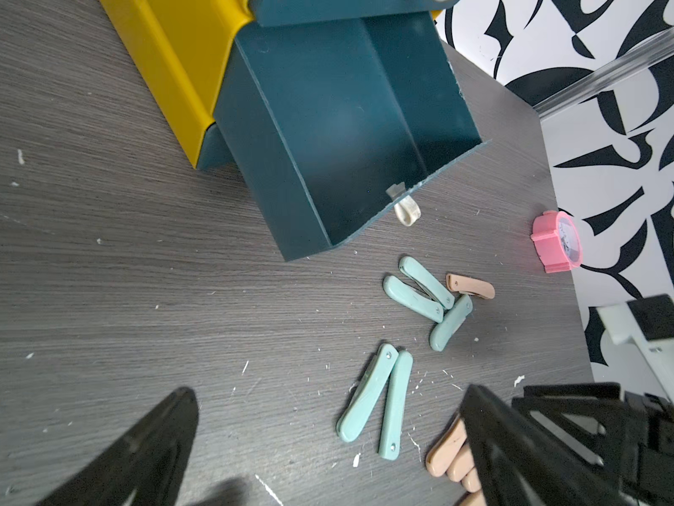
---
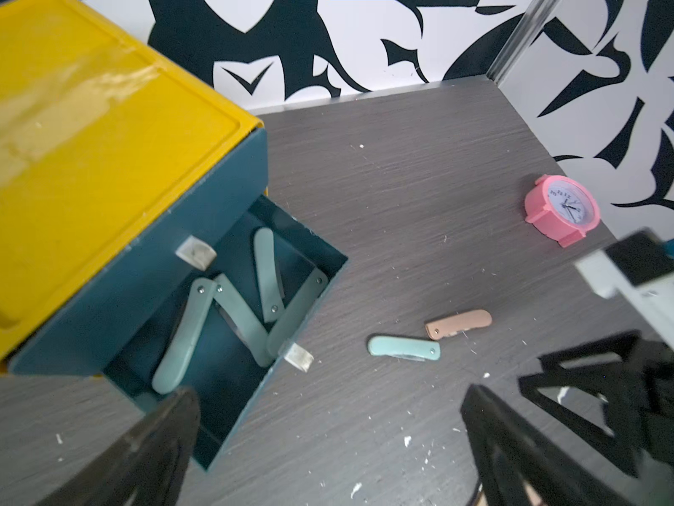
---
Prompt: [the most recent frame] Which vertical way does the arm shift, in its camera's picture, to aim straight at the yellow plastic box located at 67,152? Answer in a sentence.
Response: It has to go up to point at the yellow plastic box located at 67,152.

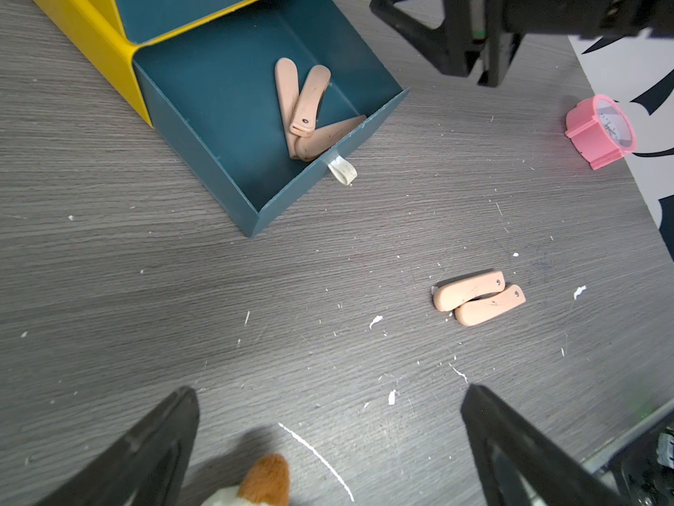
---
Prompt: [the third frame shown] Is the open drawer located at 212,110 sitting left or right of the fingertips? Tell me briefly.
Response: Left, judging by the image.

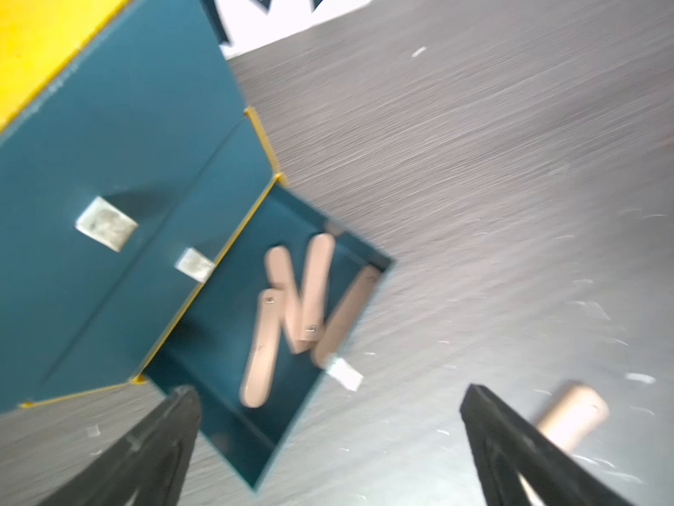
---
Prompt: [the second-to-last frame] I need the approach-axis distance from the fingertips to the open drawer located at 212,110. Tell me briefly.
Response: 216 mm ahead.

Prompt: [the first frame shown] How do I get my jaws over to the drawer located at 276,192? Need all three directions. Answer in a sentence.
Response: The move is 27 mm left, 41 mm up and 90 mm forward.

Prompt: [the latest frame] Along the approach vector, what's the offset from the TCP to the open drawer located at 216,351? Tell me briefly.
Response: Looks like 142 mm.

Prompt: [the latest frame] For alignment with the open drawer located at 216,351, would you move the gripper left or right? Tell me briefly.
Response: Going by the photo, left.

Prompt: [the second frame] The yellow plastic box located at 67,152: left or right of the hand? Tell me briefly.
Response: Should be left.

